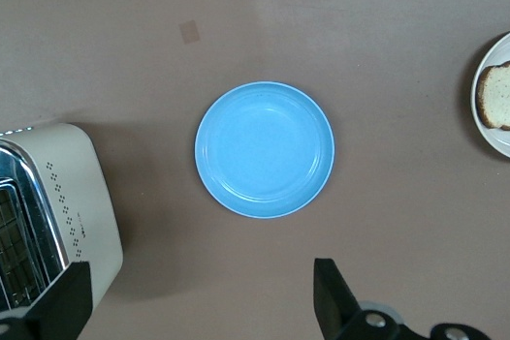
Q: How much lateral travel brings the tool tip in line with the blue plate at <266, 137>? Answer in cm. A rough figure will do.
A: 6 right
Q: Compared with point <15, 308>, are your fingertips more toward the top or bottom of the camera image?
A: top
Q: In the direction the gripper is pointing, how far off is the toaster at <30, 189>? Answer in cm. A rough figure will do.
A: 22
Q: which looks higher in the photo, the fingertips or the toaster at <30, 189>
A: the toaster at <30, 189>
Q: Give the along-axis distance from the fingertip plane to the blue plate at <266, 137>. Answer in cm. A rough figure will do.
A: 39
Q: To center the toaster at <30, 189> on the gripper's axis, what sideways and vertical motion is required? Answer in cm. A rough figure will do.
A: 19 left; 2 down
